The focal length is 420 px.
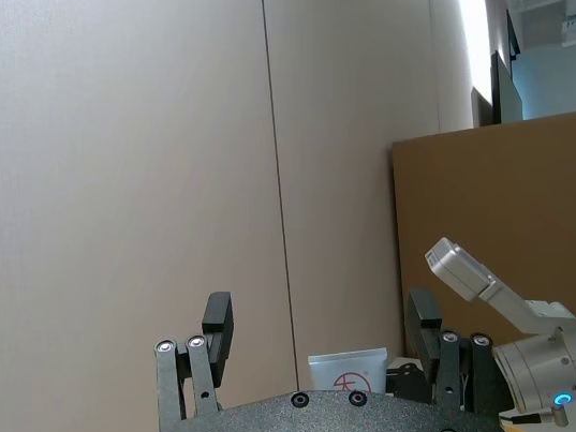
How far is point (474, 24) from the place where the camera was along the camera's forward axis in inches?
83.65

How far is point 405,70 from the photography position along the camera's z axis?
1148 mm

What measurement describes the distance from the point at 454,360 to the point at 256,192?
451 mm

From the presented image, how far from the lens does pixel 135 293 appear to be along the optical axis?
417 millimetres

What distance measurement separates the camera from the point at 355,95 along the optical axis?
0.86m

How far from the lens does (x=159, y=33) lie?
0.45m

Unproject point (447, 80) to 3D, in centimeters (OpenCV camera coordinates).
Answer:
(60.0, -50.7, 156.3)

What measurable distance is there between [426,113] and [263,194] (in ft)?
2.92

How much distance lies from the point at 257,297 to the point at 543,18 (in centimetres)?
440.3

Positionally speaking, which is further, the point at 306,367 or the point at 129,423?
the point at 306,367

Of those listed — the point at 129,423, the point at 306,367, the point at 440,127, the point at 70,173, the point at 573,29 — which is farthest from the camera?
the point at 573,29

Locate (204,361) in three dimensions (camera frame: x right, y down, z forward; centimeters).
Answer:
(-3.1, 5.5, 15.8)

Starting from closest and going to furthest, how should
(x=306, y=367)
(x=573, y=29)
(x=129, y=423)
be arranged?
(x=129, y=423), (x=306, y=367), (x=573, y=29)

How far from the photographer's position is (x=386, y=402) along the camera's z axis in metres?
0.13

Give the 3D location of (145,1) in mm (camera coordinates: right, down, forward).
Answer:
(-146, -219, 440)

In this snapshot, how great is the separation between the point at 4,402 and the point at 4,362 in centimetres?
2.9

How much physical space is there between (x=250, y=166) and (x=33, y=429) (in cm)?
36.6

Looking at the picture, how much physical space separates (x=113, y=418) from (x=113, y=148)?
0.25 m

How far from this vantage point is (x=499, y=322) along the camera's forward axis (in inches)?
34.78

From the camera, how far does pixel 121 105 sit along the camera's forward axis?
41.3 centimetres

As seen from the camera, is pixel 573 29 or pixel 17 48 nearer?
pixel 17 48

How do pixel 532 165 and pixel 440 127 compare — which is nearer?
pixel 532 165

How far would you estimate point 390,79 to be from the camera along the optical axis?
1.04 meters
